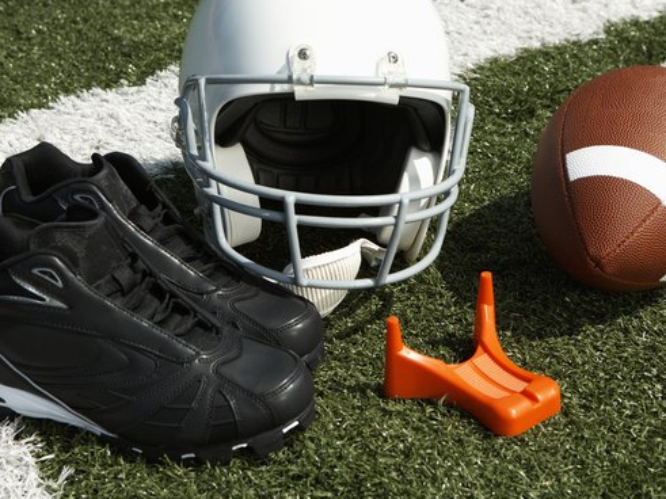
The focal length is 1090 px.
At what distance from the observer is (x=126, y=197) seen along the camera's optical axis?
86.7 inches

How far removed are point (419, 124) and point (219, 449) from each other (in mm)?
860

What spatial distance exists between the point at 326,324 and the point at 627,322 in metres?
0.66

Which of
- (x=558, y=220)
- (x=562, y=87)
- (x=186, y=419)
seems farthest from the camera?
(x=562, y=87)

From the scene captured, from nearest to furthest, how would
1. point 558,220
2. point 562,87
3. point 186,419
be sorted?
point 186,419, point 558,220, point 562,87

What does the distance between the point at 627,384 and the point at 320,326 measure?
63cm

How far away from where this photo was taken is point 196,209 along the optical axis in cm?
269

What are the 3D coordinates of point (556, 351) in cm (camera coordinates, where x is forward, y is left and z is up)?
(230, -47, -22)

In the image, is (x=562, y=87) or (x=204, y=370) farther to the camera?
(x=562, y=87)

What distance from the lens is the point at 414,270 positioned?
2.27m

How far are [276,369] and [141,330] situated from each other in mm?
255

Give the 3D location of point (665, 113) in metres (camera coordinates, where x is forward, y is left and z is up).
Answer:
(2.36, -0.72, 0.30)

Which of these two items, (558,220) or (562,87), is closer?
(558,220)

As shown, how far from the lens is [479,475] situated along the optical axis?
1.96 metres

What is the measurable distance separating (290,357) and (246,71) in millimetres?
620

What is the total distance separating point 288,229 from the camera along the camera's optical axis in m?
2.17

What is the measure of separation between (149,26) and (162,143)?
0.69 meters

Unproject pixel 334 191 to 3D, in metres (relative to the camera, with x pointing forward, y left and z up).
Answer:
(2.61, 0.00, 0.14)

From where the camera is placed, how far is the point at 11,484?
75.6 inches

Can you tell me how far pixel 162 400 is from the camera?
1948 millimetres

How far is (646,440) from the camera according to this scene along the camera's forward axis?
6.73 feet

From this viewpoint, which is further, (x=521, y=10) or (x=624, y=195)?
(x=521, y=10)

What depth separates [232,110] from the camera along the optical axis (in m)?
2.37
